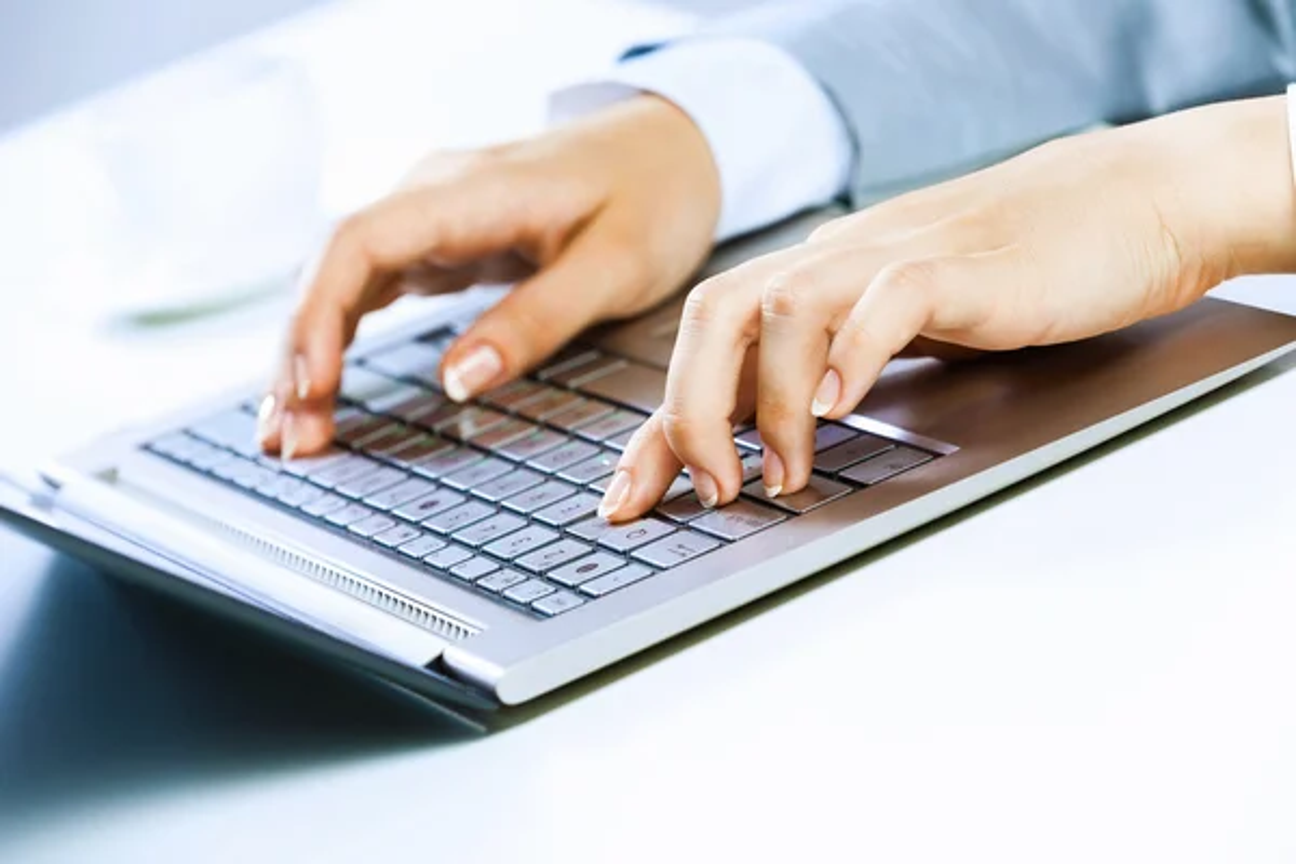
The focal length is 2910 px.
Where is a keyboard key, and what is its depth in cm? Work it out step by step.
Position in the image: (804, 495)
Opposite edges: (744, 493), (849, 491)
Size in pixels = sqrt((849 - 744)**2 + (493 - 491)**2) = 105 px
Physical size ~ 2.9 cm
Depth = focal length * physical size / size in pixels = 2910 * 2.9 / 105 = 80.4 cm
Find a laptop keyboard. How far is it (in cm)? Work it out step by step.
Position in the image: (517, 478)
Opposite edges: (147, 446), (932, 459)
Size in pixels = sqrt((932 - 147)**2 + (459 - 446)**2) = 785 px
Physical size ~ 23.2 cm
Depth = focal length * physical size / size in pixels = 2910 * 23.2 / 785 = 86.0 cm
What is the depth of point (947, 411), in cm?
85.1
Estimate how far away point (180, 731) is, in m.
0.764
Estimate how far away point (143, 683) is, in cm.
79.2
